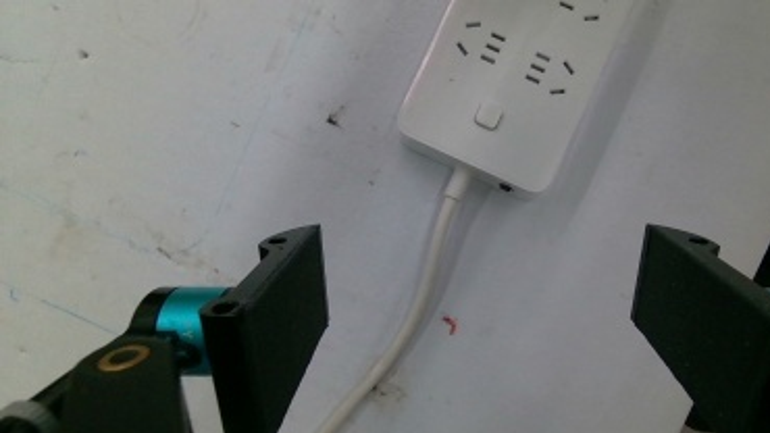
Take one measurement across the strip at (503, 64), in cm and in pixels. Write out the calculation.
Actual size ≈ 8.6 cm
Endpoints: (435, 33), (586, 103)
Apparent size = √((586 - 435)² + (103 - 33)²) = 166 px
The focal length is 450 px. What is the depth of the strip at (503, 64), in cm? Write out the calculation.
Distance from the camera = focal length · actual size / apparent size = 450 · 8.6 / 166 = 23.3 cm
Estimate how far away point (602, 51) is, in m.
0.231
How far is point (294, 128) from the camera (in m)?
0.264
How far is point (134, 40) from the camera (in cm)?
26.6
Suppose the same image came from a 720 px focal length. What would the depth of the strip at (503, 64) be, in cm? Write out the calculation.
Distance from the camera = focal length · actual size / apparent size = 720 · 8.6 / 166 = 37.3 cm
